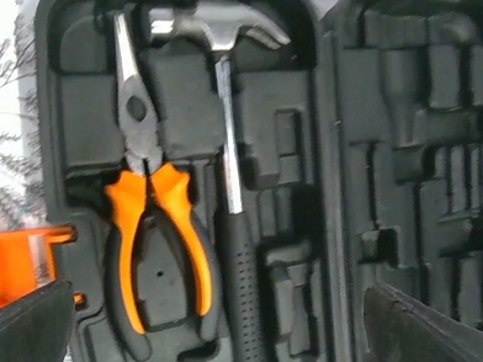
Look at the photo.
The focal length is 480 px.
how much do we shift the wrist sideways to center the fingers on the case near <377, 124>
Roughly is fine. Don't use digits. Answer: right by four inches
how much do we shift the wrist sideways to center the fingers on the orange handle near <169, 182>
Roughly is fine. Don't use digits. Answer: left by one inch
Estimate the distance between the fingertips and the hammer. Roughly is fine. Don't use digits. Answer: six inches
